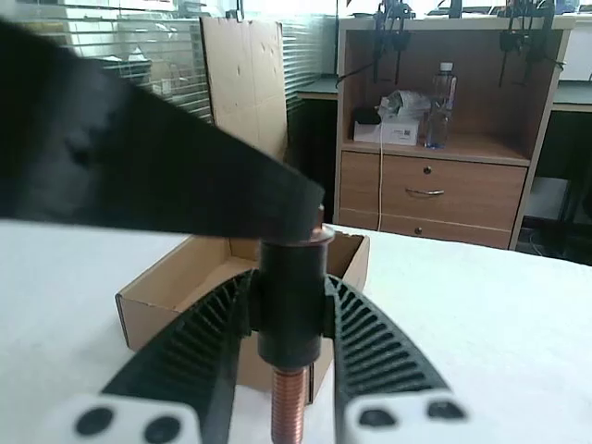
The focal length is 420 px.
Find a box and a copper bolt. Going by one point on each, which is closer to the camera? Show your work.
Box: pixel (400, 129), depth ≈ 170.3 cm
Copper bolt: pixel (289, 393), depth ≈ 13.8 cm
Compare the depths: 13.8 < 170.3
Answer: copper bolt
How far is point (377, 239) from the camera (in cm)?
48.8
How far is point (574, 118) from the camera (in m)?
1.77
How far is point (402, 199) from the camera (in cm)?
169.1
